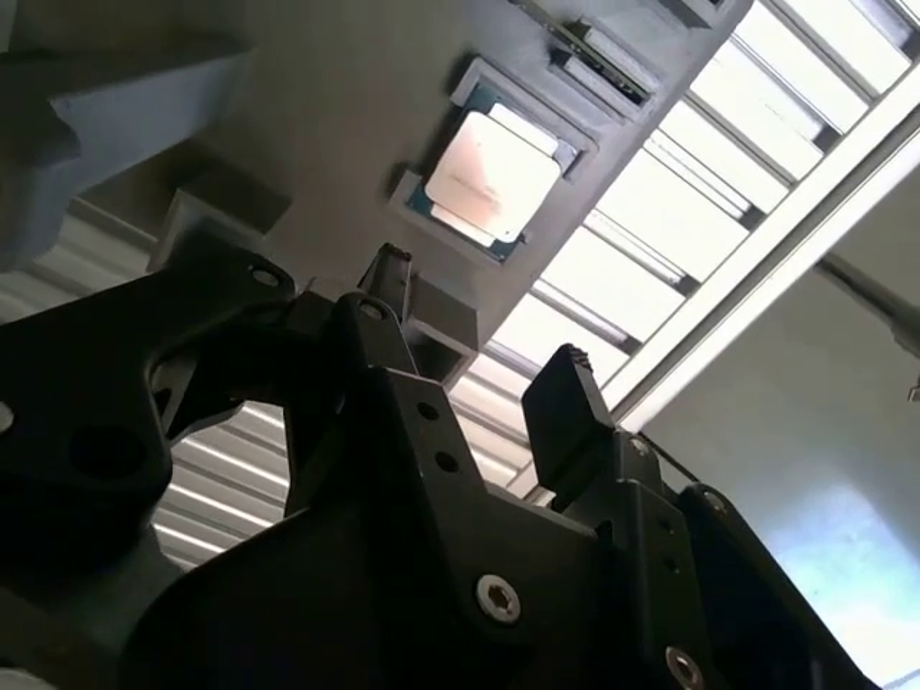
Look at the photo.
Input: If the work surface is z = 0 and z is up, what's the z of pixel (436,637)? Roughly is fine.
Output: 0.20 metres
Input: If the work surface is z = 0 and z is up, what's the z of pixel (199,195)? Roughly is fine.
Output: 0.04 metres
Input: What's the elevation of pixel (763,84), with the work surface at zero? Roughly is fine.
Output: 0.00 metres
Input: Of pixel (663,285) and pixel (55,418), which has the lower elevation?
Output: pixel (663,285)
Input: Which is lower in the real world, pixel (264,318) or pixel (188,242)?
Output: pixel (188,242)
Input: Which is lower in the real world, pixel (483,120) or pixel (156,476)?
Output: pixel (483,120)
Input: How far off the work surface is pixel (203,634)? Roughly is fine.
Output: 0.20 metres
